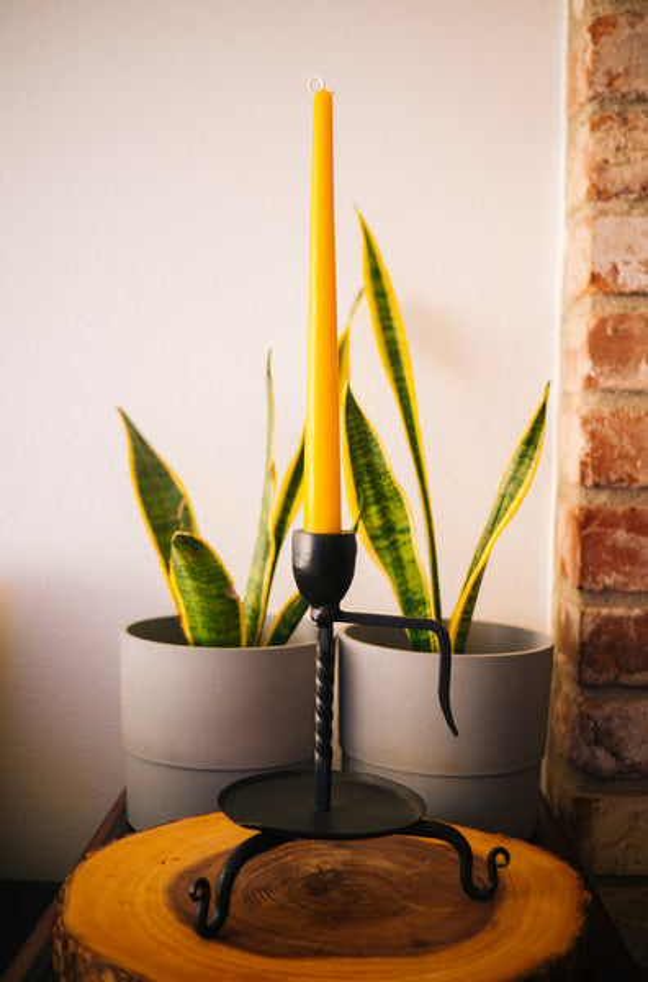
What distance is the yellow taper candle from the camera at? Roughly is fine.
~65 centimetres.
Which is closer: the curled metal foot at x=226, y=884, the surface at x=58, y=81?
The curled metal foot at x=226, y=884.
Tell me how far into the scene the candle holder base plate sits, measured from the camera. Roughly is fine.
~63 centimetres.
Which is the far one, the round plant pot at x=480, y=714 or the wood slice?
The round plant pot.
